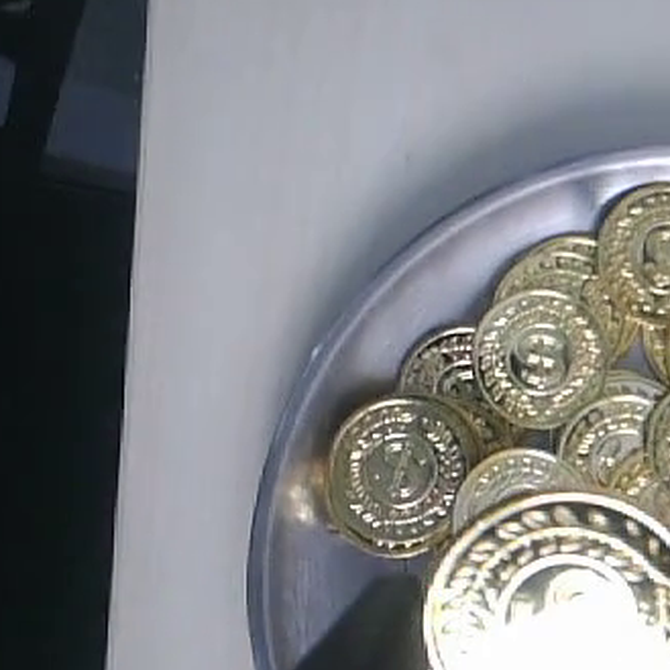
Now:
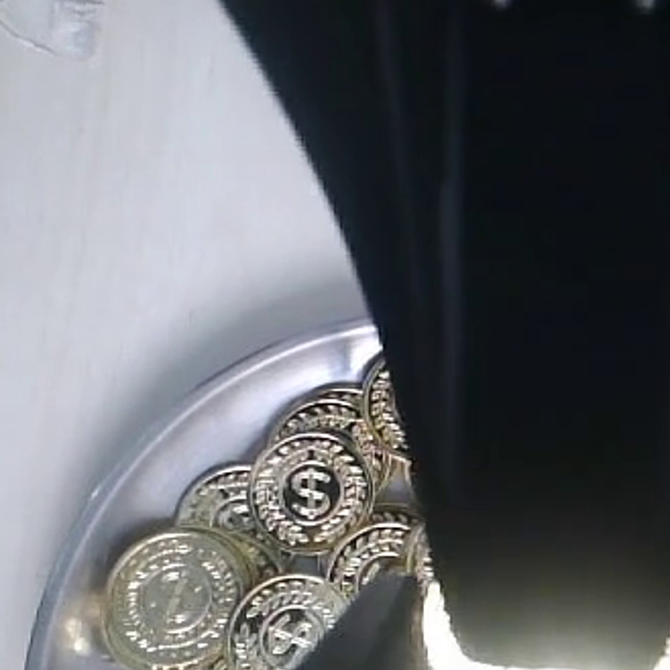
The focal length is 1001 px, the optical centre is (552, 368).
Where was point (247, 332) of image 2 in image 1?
[467, 177]
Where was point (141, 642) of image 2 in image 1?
[366, 516]
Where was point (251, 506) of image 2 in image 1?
[476, 372]
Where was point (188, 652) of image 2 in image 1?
[414, 529]
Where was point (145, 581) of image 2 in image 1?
[368, 451]
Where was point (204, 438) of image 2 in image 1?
[425, 296]
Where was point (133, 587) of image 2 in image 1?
[356, 457]
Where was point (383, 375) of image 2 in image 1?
[622, 223]
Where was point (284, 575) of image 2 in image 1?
[512, 450]
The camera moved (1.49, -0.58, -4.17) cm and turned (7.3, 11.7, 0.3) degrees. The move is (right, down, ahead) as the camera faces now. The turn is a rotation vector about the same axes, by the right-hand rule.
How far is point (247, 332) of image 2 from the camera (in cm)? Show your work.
Match in image 1: (467, 177)
Lens distortion: small
Without the rotation = (467, 177) rotated by (-7.3, -11.7, -0.3) degrees = (257, 303)
Disparity in y = 303 − 332 = -29 px
Pixels from centre = 303 − 368 = -65 px
Depth = (focal length × move down − pixels from centre × move ahead) ÷ disparity = (1001 × (-0.58) − (-65) × (-4.17)) ÷ (-29) = (-580.58 − 271.05) ÷ (-29) = -851.63 ÷ (-29) = 29.4 cm
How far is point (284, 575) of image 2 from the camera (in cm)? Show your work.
Match in image 1: (512, 450)
Lens distortion: small
Without the rotation = (512, 450) rotated by (-7.3, -11.7, -0.3) degrees = (300, 586)
Disparity in x = 300 − 284 = 16 px
Pixels from centre = 300 − 552 = -252 px
Depth = (focal length × move right − pixels from centre × move ahead) ÷ disparity = (1001 × 1.49 − (-252) × (-4.17)) ÷ 16 = (1491.49 − 1050.84) ÷ 16 = 440.65 ÷ 16 = 27.5 cm
